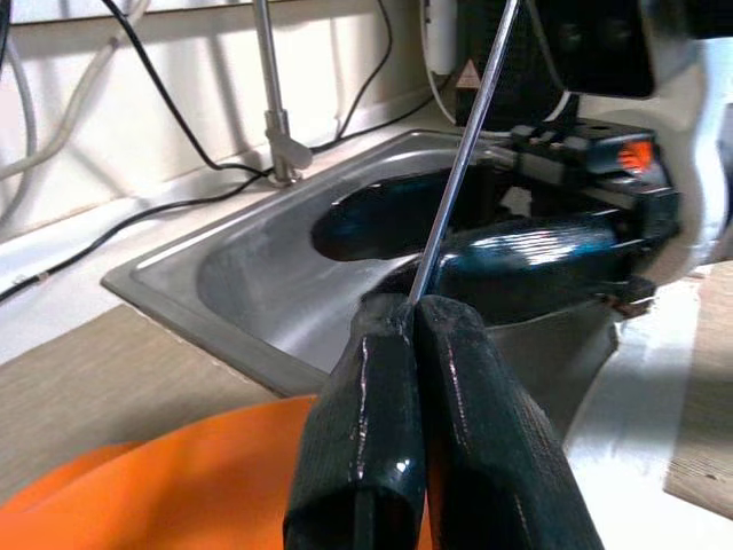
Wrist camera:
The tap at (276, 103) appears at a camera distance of 22.1 inches.
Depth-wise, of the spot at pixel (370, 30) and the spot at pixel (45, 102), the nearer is the spot at pixel (45, 102).
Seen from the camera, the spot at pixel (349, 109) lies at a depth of 29.2 inches.
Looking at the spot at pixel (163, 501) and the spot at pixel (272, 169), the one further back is the spot at pixel (272, 169).
